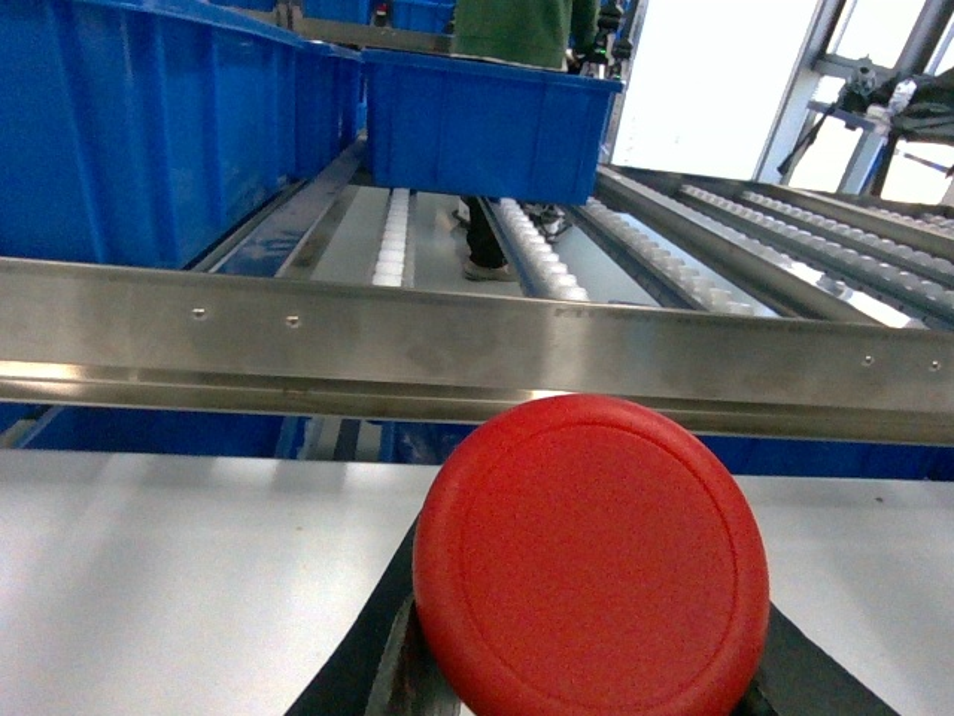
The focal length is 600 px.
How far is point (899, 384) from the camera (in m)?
0.46
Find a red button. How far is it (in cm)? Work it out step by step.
Pixel: (592, 561)
Endpoints: (413, 554), (765, 554)
Size in the image = 765 - 413 = 352 px
Physical size ≈ 3.9 cm
Distance from the camera = focal length * physical size / size in the image = 600 * 3.9 / 352 = 6.6 cm
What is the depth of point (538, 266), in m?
0.59
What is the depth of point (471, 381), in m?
0.41
